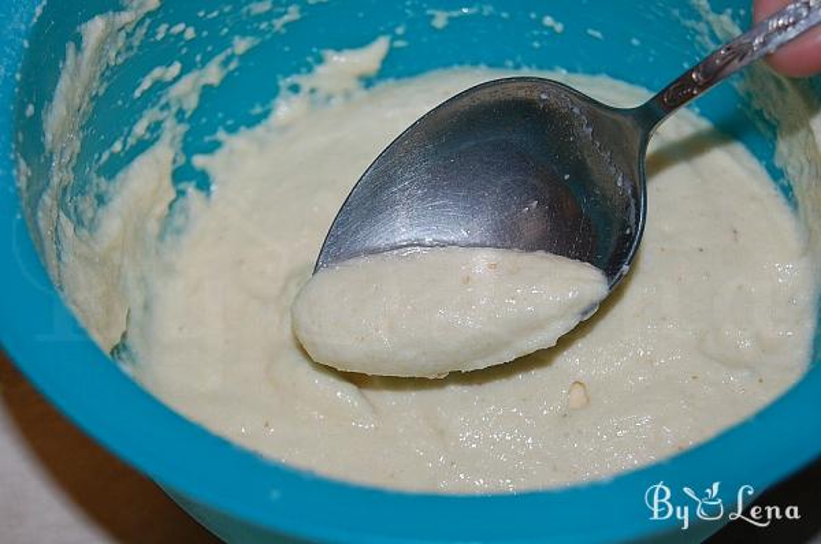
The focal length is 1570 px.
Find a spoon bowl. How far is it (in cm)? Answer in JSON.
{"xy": [504, 179], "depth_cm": 27.4}
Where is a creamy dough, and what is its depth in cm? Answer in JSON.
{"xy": [457, 424], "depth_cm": 26.4}
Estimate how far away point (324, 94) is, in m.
0.315
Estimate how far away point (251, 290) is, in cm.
28.8
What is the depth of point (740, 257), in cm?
28.3
